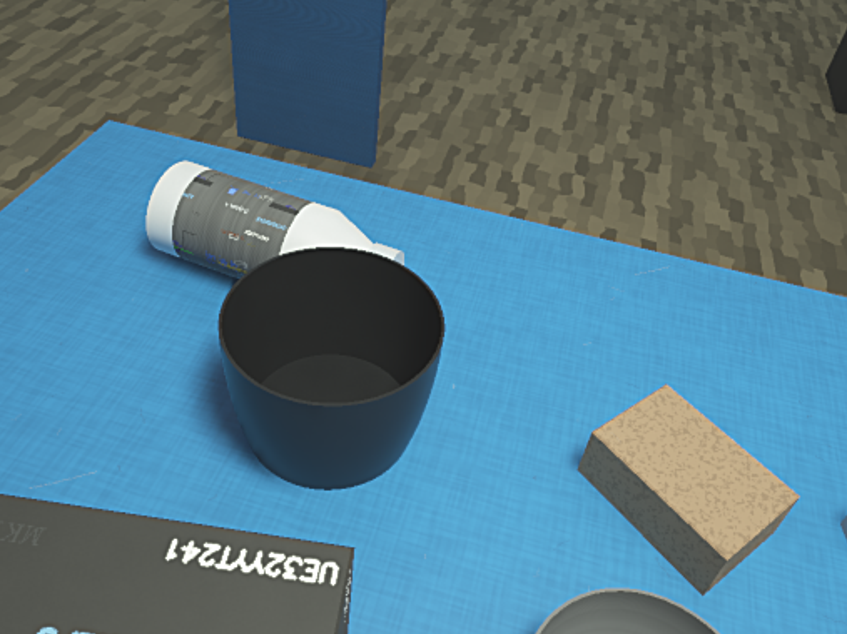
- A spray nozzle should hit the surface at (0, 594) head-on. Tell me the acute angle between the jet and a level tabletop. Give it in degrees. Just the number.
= 90
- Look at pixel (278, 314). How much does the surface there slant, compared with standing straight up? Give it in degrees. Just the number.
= 6
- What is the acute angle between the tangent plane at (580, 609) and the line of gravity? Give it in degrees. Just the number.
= 8
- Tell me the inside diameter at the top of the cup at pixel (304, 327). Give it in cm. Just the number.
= 8.4
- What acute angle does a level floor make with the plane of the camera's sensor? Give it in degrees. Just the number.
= 46
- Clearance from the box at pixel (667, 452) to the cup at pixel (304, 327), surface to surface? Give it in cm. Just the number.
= 6.7
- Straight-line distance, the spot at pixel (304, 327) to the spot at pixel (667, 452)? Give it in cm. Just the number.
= 16.5
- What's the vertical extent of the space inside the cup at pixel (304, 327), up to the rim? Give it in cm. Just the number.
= 5.9
